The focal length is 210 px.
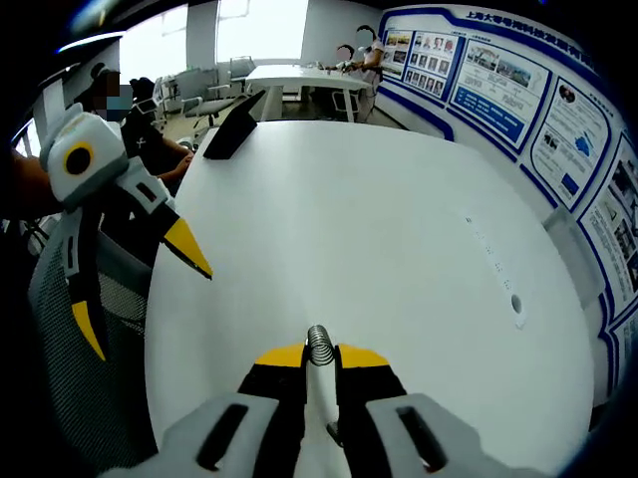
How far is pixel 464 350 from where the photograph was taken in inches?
8.31

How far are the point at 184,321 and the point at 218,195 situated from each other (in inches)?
8.66

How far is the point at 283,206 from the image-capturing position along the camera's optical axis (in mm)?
326

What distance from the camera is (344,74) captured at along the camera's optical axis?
6.201 feet

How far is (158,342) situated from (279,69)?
2.938 meters

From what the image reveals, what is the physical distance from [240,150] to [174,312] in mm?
380

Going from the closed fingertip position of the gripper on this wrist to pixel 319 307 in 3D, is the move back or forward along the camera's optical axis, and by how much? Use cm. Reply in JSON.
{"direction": "forward", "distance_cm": 10.9}

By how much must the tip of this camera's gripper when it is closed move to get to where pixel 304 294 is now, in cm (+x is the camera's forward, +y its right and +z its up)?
(11.6, -2.5, 0.5)

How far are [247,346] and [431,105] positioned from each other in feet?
10.412

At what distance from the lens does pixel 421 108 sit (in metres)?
2.293

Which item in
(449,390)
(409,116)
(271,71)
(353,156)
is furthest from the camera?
(409,116)

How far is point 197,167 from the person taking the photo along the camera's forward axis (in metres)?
0.377

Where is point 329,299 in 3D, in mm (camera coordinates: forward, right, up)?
(242, 8, -63)

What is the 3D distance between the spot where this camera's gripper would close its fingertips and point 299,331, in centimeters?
9.8

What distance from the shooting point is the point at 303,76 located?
144.6 centimetres

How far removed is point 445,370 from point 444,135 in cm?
279.6

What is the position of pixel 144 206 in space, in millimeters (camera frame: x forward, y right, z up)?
(114, -134, 29)

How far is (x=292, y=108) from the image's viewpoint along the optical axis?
8.937ft

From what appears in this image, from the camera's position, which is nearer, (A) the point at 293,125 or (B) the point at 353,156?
(B) the point at 353,156

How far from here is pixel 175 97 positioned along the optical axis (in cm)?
259.1

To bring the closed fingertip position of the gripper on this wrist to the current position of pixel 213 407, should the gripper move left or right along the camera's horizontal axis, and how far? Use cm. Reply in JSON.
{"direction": "left", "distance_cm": 3.8}

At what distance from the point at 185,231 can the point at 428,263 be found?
0.309 metres

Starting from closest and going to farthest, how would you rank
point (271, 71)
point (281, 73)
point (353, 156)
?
point (353, 156)
point (281, 73)
point (271, 71)

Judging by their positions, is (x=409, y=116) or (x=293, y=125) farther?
(x=409, y=116)

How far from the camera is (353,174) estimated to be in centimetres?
40.8

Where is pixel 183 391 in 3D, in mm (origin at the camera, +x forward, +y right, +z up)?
(147, -148, -156)

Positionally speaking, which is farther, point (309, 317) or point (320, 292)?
point (320, 292)
